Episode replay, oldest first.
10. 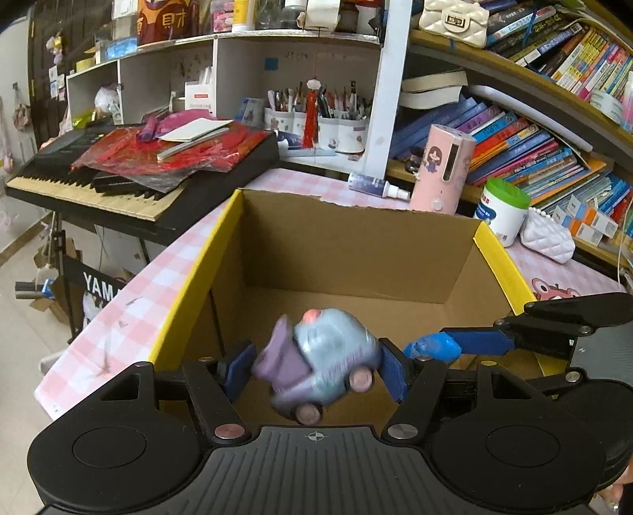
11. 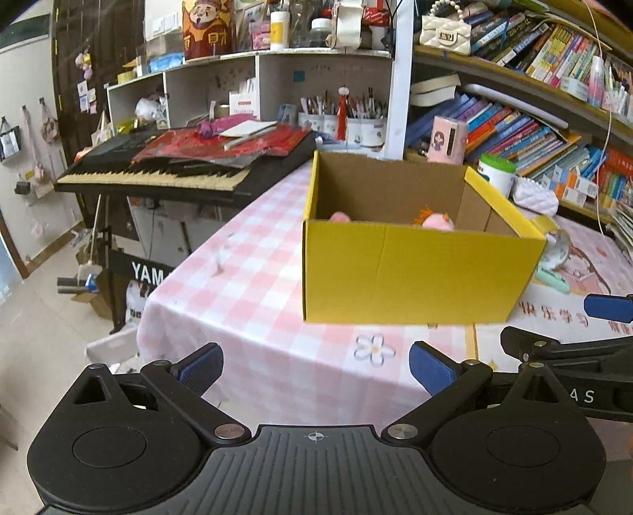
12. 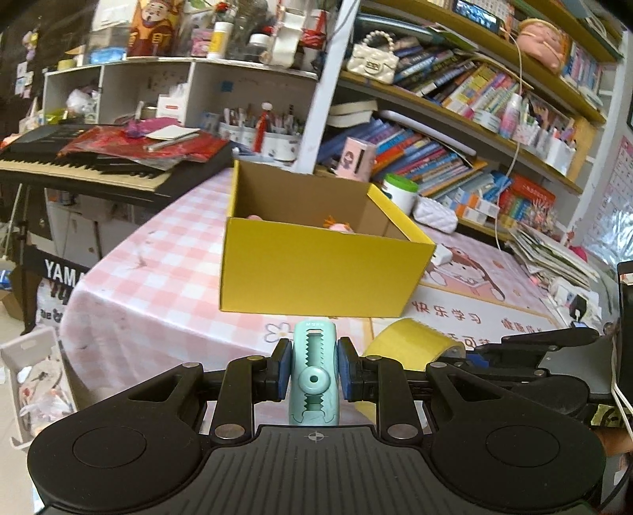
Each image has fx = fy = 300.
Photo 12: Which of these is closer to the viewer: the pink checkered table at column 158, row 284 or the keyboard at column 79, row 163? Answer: the pink checkered table
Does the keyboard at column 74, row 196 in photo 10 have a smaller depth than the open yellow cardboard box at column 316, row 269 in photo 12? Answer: no
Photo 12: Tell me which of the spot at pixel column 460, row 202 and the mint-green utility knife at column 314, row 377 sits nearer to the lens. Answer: the mint-green utility knife at column 314, row 377
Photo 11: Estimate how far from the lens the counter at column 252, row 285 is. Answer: about 33.5 cm
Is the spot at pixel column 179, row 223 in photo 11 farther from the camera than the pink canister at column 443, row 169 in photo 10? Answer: yes
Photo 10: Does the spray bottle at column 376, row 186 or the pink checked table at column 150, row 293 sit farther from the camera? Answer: the spray bottle
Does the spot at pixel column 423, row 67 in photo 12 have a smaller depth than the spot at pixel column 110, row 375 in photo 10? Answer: no
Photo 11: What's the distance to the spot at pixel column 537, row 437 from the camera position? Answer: about 4.6 cm
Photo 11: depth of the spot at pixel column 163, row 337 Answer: about 34.3 cm
